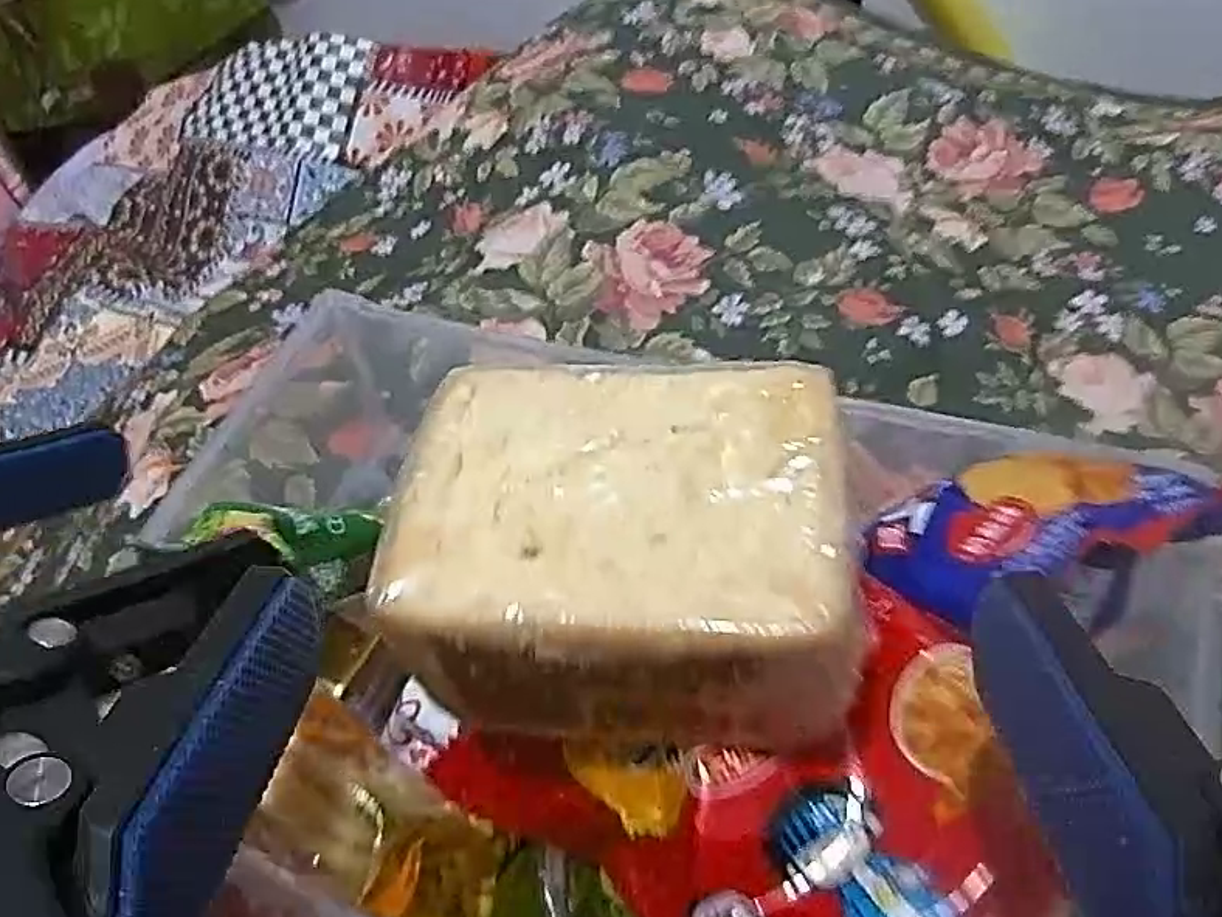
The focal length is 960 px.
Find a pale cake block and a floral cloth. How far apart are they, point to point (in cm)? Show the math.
Pale cake block: at (610, 554), depth: about 14.5 cm
Floral cloth: at (723, 162), depth: about 45.1 cm
Difference across the image: about 12.6 cm
Depth difference = 45.1 - 14.5 = 30.6 cm
Straight-line distance = sqrt(difference across the image^2 + depth difference^2) = sqrt(12.6^2 + 30.6^2) = 33.1 cm
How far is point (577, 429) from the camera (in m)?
0.163
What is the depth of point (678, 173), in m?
0.436
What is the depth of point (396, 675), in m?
0.232
